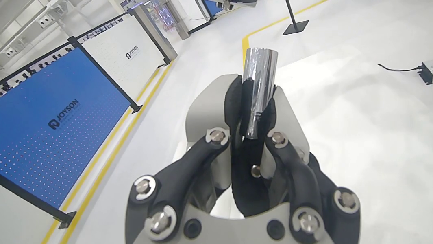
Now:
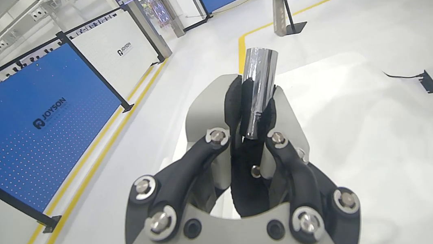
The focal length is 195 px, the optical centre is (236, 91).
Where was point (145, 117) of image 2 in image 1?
[153, 117]
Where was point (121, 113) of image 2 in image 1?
[130, 114]
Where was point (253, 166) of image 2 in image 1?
moved
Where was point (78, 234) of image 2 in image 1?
[93, 227]
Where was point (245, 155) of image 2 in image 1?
moved
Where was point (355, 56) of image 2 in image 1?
[349, 48]
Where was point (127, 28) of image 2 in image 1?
[133, 32]
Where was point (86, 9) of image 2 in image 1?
[92, 15]
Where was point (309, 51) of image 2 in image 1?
[311, 49]
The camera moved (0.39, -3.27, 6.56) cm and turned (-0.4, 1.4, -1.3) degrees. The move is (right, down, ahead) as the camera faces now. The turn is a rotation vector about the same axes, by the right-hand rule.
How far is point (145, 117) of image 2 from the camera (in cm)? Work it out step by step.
Same point in image 1: (153, 117)
Lens distortion: small
With the camera's turn undone = (153, 117) rotated by (0.4, -1.4, 1.3) degrees = (147, 114)
Disparity in y = 114 - 117 = -3 px, too small to triangulate
Depth by eye ~ 227.5 cm
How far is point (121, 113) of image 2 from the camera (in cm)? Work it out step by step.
Same point in image 1: (130, 114)
Lens distortion: small
With the camera's turn undone = (130, 114) rotated by (0.4, -1.4, 1.3) degrees = (123, 110)
Disparity in y = 110 - 113 = -3 px, too small to triangulate
Depth by eye ~ 263.6 cm
